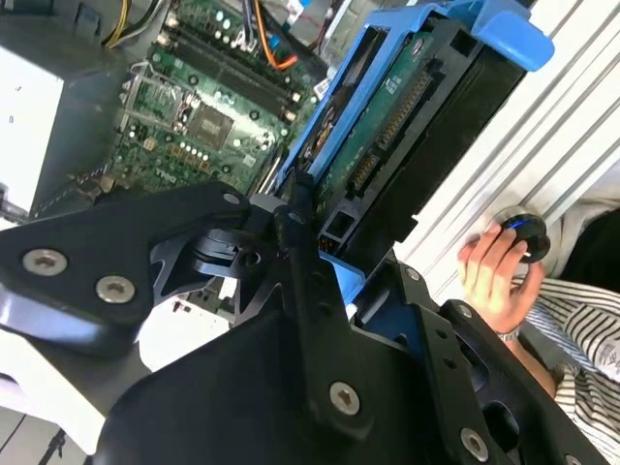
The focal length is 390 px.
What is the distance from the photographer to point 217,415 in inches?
2.40

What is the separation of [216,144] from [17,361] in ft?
1.346

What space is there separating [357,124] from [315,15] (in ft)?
0.858

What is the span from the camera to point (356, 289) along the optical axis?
129 millimetres

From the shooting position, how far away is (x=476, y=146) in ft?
1.535

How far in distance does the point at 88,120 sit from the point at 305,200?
0.324 metres

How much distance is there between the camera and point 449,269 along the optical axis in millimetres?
558

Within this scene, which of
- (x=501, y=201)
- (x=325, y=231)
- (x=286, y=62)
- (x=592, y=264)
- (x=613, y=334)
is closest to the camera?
(x=325, y=231)

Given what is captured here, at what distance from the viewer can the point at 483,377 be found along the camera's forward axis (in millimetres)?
104

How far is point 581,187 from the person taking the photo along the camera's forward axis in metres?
0.489

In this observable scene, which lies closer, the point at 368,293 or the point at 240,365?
the point at 240,365

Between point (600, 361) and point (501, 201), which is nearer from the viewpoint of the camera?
point (501, 201)

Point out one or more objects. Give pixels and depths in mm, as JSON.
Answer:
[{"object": "disk", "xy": [388, 126], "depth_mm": 113}]

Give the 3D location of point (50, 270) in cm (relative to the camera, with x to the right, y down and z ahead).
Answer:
(-4.5, 0.7, 6.7)

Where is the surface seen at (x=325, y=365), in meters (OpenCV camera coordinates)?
(0.003, 0.025, 0.070)

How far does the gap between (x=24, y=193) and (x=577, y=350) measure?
0.904m

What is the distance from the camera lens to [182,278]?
10.7cm

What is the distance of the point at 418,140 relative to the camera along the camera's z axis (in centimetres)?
10.8
